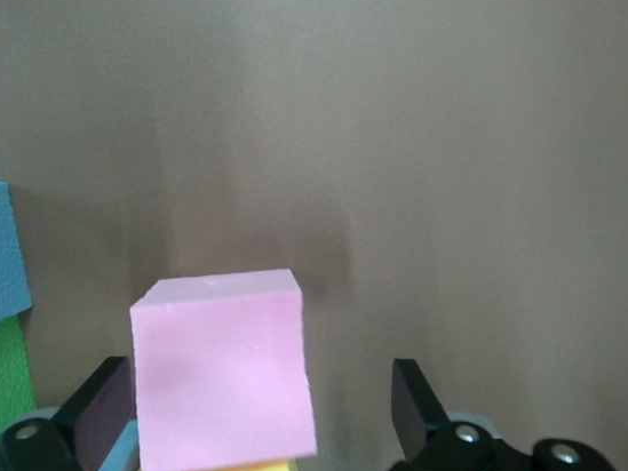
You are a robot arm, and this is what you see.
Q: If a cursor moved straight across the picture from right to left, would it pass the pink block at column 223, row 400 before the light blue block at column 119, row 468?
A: yes
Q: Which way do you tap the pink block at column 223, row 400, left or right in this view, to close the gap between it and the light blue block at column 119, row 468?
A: left
